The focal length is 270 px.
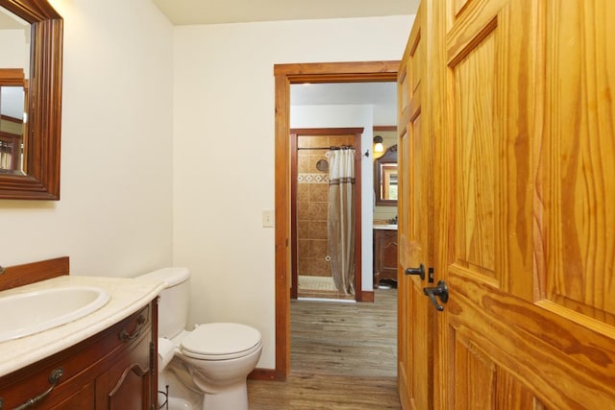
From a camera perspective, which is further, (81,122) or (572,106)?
(81,122)

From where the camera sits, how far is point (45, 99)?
1.04 meters

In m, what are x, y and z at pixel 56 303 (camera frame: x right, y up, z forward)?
(-0.84, -0.33, 0.91)

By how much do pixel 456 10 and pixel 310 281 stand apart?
341 centimetres

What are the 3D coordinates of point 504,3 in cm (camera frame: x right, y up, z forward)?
(43, 44, 60)

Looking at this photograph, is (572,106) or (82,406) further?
(82,406)

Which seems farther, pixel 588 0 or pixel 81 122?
pixel 81 122

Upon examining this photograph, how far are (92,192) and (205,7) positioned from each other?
1315 mm

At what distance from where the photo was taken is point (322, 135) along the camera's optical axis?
11.3 feet

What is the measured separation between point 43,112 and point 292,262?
8.89ft

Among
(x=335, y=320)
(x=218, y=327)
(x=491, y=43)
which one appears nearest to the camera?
(x=491, y=43)

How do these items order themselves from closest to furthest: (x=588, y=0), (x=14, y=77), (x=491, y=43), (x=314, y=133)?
(x=588, y=0), (x=491, y=43), (x=14, y=77), (x=314, y=133)

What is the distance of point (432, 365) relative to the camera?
989mm

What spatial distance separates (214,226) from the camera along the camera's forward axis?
6.23 ft

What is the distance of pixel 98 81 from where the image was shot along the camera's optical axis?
1299 mm

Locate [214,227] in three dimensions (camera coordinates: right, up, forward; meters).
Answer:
(-0.64, -0.15, 1.90)

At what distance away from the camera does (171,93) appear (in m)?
1.88

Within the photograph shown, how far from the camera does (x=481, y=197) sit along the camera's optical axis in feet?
2.27

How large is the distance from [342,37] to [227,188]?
127 cm

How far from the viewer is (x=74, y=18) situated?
118 centimetres

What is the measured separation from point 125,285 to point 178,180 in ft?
3.46

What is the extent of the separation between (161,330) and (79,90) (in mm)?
1237

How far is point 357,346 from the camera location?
2311mm
